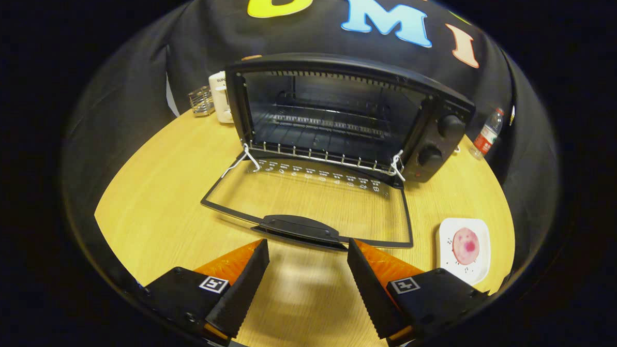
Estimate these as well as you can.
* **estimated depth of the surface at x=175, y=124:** 425 mm
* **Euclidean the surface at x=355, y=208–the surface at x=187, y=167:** 328 mm
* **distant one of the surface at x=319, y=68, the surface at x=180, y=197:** The surface at x=180, y=197
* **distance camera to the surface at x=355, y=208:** 234 mm
